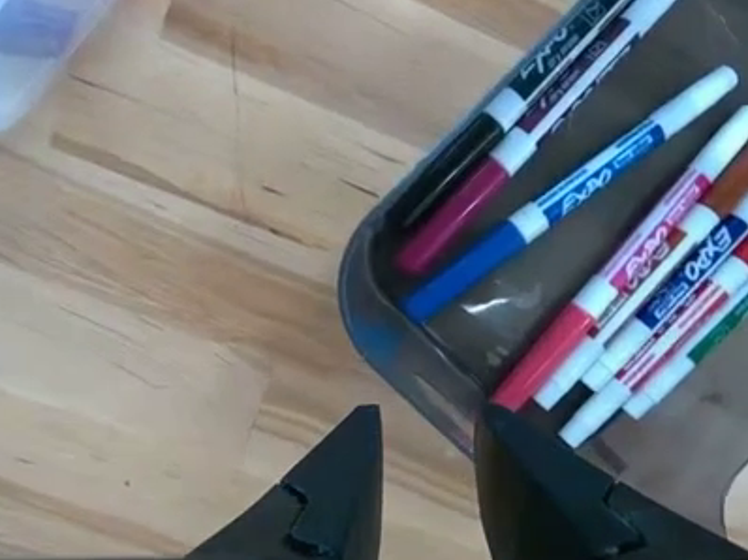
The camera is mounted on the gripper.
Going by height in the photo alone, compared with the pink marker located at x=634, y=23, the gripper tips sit lower.
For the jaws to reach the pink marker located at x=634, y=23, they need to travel 7 centimeters to the right, 8 centimeters up and 12 centimeters forward.
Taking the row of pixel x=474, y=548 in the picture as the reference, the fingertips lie above it.
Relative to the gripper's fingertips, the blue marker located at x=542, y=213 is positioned 5 centimeters to the right, 2 centimeters up and 11 centimeters forward.
